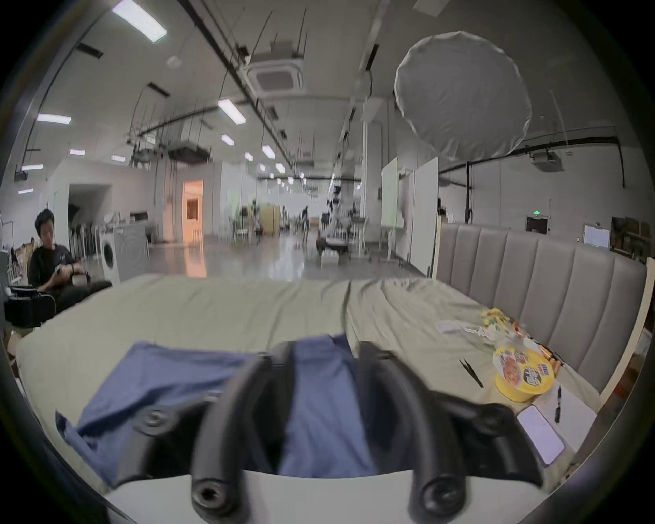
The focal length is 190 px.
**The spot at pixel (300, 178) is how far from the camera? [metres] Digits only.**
7.223

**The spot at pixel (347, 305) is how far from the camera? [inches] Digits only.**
29.6

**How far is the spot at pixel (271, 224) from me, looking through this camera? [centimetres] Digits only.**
729.9

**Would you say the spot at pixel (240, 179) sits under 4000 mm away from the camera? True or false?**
False.

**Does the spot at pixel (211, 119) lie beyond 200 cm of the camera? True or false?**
True.

